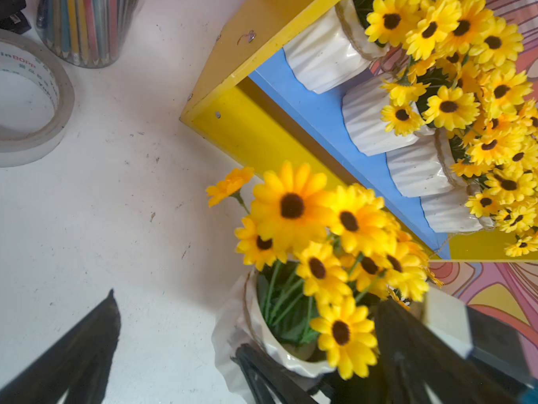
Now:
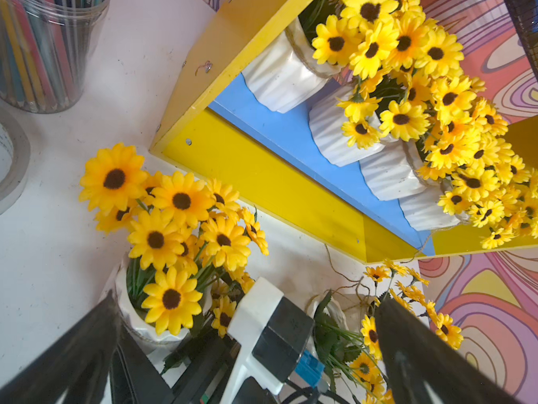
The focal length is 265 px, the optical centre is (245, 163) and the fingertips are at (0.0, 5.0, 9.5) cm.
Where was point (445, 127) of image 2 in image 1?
[490, 122]
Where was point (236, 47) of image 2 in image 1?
[285, 17]
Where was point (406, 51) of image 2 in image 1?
[462, 36]
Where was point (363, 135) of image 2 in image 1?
[403, 121]
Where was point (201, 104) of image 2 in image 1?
[241, 73]
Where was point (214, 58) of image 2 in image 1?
[258, 28]
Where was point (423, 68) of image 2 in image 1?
[477, 56]
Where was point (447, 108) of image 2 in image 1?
[497, 101]
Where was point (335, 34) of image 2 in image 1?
[392, 10]
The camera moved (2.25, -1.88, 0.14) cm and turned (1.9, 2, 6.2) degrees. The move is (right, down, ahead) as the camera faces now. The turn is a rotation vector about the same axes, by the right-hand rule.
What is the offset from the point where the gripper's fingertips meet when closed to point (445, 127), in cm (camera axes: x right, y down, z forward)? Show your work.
In image 1: (490, 122)
Lens distortion: small
Without the rotation = (490, 122) rotated by (-1.9, -2, -6.2) degrees = (467, 107)
Disparity in x = 467 - 445 = 22 px
Pixels from centre = 467 - 245 = 222 px
Depth = (focal length * move right - pixels from centre * move ahead) / disparity = (265 * 2.25 - 222 * 0.14) / 22 = (596.25 - 31.08) / 22 = 565.17 / 22 = 25.7 cm
Right of the camera ≈ 19.5 cm
Down from the camera ≈ -3.2 cm
Offset = (right, down, depth) - fingertips = (19.5, -3.2, 25.7) - (0.0, 5.0, 9.5) = (19.5, -8.2, 16.2) cm
Would closing now pinch that exact spot? no
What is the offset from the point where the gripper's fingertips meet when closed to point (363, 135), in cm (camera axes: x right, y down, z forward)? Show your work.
In image 1: (403, 121)
Lens distortion: small
Without the rotation = (403, 121) rotated by (-1.9, -2, -6.2) degrees = (385, 115)
Disparity in x = 385 - 363 = 22 px
Pixels from centre = 385 - 245 = 140 px
Depth = (focal length * move right - pixels from centre * move ahead) / disparity = (265 * 2.25 - 140 * 0.14) / 22 = (596.25 - 19.6) / 22 = 576.65 / 22 = 26.2 cm
Right of the camera ≈ 11.7 cm
Down from the camera ≈ -2.5 cm
Offset = (right, down, depth) - fingertips = (11.7, -2.5, 26.2) - (0.0, 5.0, 9.5) = (11.7, -7.5, 16.7) cm
Would closing now pinch that exact spot? no
